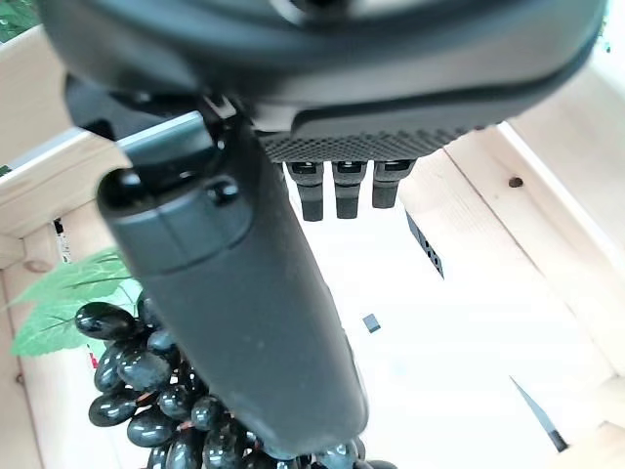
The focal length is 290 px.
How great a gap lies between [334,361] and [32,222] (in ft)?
1.084

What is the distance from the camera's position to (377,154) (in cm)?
8.1

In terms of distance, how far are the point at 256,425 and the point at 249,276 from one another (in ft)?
0.163

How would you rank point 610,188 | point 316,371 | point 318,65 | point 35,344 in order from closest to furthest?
point 318,65, point 316,371, point 610,188, point 35,344

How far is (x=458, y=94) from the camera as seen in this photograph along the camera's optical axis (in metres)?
0.053

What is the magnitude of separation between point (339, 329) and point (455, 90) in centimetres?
6.3

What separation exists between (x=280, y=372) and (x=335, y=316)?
2.1 centimetres

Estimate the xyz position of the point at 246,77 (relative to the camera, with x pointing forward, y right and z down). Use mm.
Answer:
(50, -11, -28)

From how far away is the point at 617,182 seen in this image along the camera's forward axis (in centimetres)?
12.9

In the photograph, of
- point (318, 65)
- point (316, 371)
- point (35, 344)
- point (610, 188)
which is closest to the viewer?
point (318, 65)

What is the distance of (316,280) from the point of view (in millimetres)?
75

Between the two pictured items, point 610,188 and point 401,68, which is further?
point 610,188

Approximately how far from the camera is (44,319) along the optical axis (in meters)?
0.235

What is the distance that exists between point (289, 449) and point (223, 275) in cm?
6.7

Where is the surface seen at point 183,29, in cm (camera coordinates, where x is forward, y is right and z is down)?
(4.3, -1.9, -3.1)

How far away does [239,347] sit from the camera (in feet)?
0.228

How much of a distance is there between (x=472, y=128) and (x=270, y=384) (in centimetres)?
7.7

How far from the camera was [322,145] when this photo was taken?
7.6 cm

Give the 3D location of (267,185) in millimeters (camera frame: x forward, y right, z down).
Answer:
(61, -9, -12)

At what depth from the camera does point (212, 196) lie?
5.4 cm

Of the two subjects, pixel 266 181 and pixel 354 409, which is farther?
pixel 354 409

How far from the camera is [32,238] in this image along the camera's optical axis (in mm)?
279

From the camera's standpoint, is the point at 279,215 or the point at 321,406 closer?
the point at 279,215
